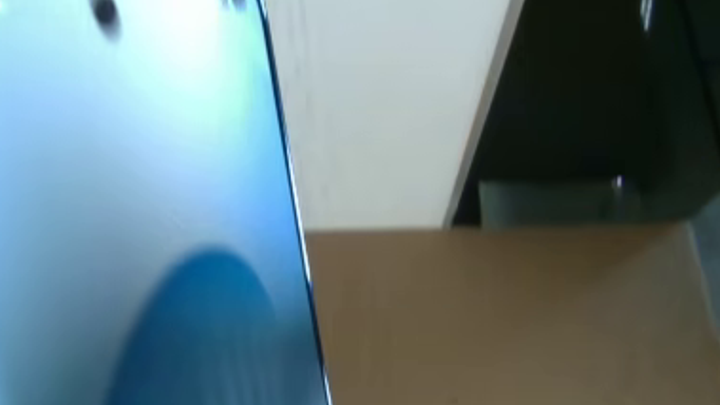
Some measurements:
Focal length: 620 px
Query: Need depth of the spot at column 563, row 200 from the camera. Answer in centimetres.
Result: About 110.5 cm.
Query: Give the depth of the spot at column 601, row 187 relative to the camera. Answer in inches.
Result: 45.0 in or so.
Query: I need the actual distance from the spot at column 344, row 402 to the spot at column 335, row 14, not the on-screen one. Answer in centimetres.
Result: Around 58.8 cm, point to point.
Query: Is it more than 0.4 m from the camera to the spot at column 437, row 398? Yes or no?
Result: Yes.
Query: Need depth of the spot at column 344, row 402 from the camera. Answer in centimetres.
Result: The depth is 93.6 cm.
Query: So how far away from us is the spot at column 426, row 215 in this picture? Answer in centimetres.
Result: About 102.4 cm.
